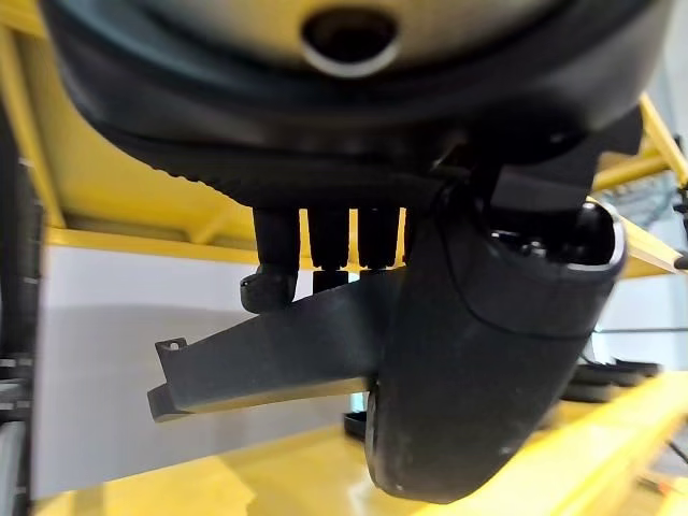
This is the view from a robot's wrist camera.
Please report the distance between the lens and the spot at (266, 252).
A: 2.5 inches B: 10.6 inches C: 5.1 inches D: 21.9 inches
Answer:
C
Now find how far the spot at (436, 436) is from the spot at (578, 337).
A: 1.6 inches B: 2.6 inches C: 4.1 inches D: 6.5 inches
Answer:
A
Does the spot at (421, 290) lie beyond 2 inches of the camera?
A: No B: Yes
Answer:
B
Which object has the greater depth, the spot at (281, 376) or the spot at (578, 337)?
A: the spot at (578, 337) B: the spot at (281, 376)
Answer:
B
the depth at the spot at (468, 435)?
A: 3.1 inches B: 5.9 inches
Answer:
A
